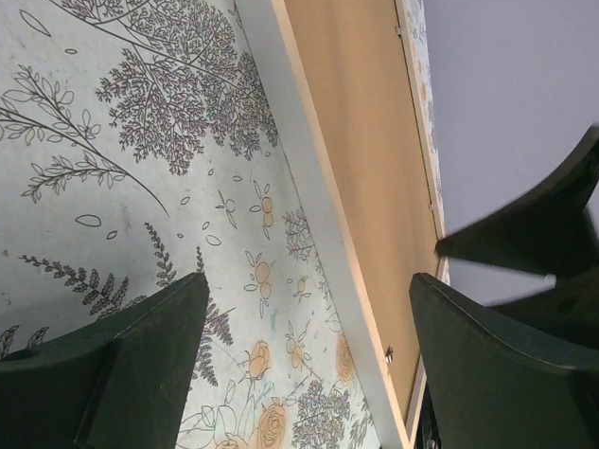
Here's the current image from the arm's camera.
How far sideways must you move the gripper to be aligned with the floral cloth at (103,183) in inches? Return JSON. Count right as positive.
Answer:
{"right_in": -2.7}
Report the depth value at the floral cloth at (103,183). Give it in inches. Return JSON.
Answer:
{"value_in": 5.3}
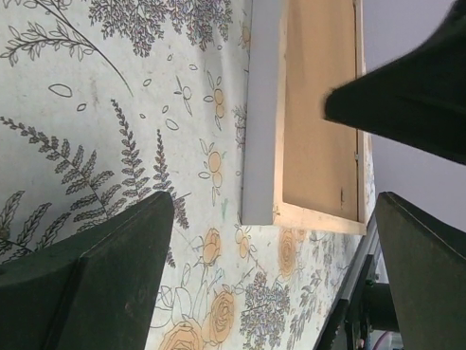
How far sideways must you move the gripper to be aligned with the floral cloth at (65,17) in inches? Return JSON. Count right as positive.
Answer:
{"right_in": -2.7}
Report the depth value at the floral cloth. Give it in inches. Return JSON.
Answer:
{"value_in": 5.2}
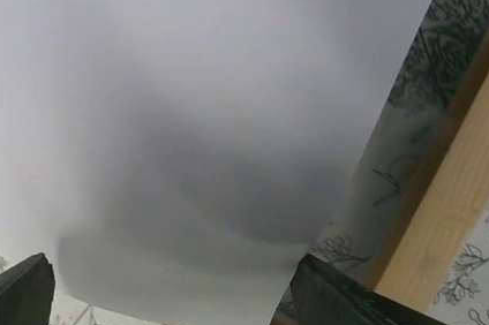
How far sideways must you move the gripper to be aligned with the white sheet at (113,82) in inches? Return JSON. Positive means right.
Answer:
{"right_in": -0.8}
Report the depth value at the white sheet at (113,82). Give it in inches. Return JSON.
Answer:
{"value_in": 7.1}
